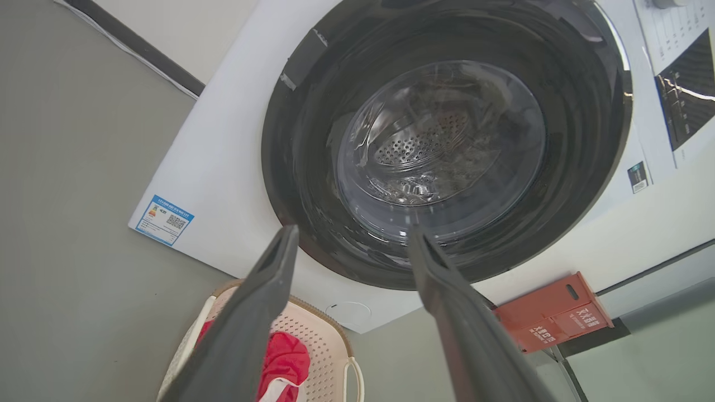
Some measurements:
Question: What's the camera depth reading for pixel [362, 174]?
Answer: About 43.0 cm.

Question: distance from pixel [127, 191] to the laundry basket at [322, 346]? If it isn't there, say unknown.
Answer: approx 49.6 cm

